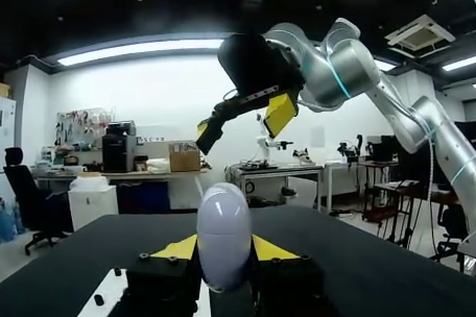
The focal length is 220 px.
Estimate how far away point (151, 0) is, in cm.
241.5
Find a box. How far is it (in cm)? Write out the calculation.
Location: (184, 152)
Edge pixels: (183, 141), (185, 171)
Size in pixels = sqrt((185 - 183)^2 + (171 - 141)^2) = 30 px
Physical size: about 34.1 cm
Distance = focal length * physical size / size in pixels = 220 * 34.1 / 30 = 250.1 cm
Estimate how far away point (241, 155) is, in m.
3.048
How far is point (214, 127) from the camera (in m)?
0.273
